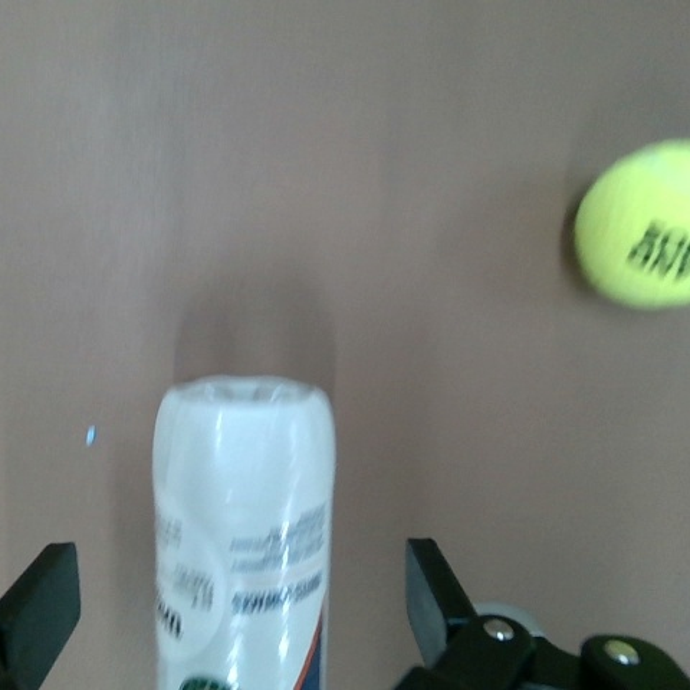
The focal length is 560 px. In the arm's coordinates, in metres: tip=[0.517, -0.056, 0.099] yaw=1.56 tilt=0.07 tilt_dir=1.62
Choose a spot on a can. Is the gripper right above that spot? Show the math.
Can: at (245, 446)
Spot straight below the gripper: (240, 498)
Gap right in the picture ≈ 0.002 m
Gap up in the picture ≈ 0.018 m
Picture right, in the arm's axes = (cos(yaw), sin(yaw)) = (cos(1.56), sin(1.56)) = (0.011, 1.000)
Picture up, in the arm's axes = (-sin(yaw), cos(yaw)) = (-1.000, 0.011)
Move = gap right · picture right + gap up · picture up = 0.002 · (0.011, 1.000) + 0.018 · (-1.000, 0.011) = (-0.018, 0.002) m
Target = tip + move = (0.517, -0.056) + (-0.018, 0.002) = (0.499, -0.054) m
Length of the move = √((-0.018)² + 0.002²) = 0.018 m
Lined up (within 0.02 m)? 0.018 < 0.02, so yes
